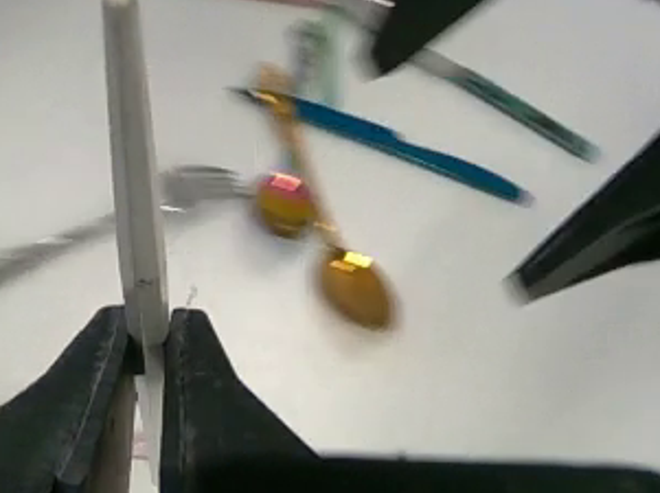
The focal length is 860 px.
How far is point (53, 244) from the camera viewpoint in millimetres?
488

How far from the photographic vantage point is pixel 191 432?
90 mm

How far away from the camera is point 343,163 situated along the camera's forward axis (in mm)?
592

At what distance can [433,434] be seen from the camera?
1.713ft

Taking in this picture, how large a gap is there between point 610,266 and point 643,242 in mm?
10

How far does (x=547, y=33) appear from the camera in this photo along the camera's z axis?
723 millimetres

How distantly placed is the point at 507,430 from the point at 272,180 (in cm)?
20.8

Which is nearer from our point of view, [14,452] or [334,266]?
[14,452]

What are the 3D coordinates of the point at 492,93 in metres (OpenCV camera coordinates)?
(0.119, -0.115, 0.668)

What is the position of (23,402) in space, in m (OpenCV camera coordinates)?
(-0.035, 0.018, 0.096)

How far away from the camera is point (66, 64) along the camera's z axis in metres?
0.549

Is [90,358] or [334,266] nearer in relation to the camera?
[90,358]

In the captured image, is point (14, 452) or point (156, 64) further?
point (156, 64)

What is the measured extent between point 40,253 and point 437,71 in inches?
13.15

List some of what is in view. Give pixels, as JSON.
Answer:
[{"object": "thin pale stick", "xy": [126, 161]}]

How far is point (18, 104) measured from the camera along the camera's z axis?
52.3 centimetres

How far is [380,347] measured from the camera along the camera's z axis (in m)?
0.536

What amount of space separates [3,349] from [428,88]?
36.4 cm
